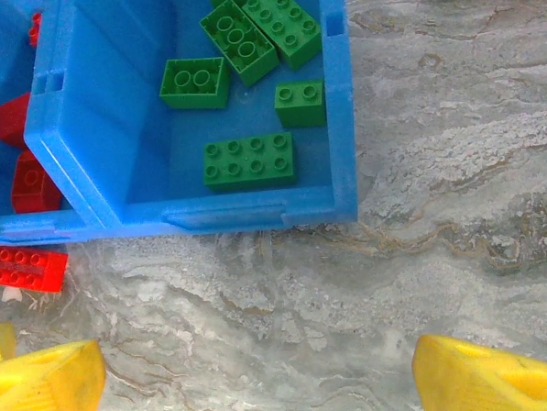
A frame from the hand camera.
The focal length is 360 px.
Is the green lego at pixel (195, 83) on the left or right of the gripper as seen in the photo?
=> In this image, the green lego at pixel (195, 83) sits on the gripper's left.
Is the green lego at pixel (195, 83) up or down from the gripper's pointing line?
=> In the gripper frame, the vertical direction toward the green lego at pixel (195, 83) is up.
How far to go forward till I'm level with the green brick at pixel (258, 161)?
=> The remaining forward travel before the fingers are even with the green brick at pixel (258, 161) is 16.6 centimeters.
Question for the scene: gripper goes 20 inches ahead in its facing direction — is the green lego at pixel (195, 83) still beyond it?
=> no
